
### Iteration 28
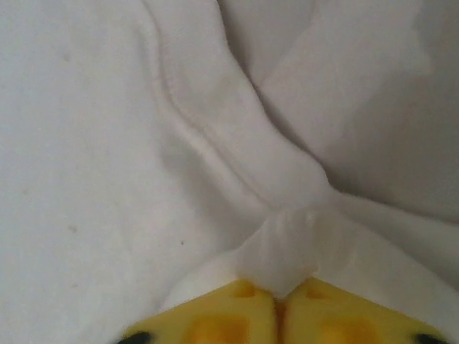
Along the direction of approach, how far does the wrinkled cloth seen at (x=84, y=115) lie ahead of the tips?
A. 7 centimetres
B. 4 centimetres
A

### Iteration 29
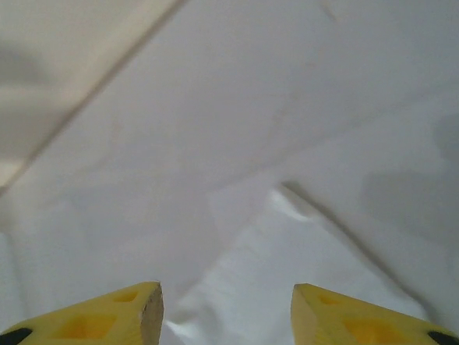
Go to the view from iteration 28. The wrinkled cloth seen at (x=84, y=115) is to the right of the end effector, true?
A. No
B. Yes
A
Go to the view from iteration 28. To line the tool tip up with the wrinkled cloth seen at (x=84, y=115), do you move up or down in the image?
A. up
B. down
A
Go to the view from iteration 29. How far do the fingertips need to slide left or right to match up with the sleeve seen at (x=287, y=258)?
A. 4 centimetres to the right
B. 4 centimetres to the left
A
